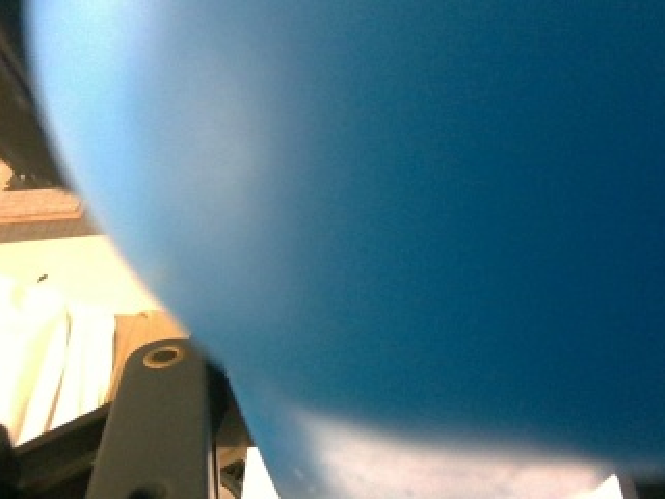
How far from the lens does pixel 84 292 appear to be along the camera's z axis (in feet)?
3.94

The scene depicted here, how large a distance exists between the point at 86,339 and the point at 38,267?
3.449 feet

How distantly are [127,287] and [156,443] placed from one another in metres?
1.23

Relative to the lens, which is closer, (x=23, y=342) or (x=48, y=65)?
(x=48, y=65)

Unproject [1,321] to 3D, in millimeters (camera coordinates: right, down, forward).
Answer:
(-257, 56, 362)

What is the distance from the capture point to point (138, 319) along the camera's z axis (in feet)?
1.48

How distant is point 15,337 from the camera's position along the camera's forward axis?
36.3cm

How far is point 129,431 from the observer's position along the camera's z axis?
69mm

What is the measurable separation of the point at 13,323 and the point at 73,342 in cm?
5.0

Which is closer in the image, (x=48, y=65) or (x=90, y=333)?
(x=48, y=65)

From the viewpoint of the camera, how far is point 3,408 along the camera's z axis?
1.097 ft

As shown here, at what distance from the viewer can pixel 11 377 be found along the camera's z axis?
1.138ft

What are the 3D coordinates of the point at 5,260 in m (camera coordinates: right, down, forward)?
(-0.918, 0.032, 1.307)

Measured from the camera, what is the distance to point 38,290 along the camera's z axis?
0.43 meters

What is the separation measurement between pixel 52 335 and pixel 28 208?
1.26 m

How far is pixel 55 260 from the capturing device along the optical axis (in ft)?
4.22
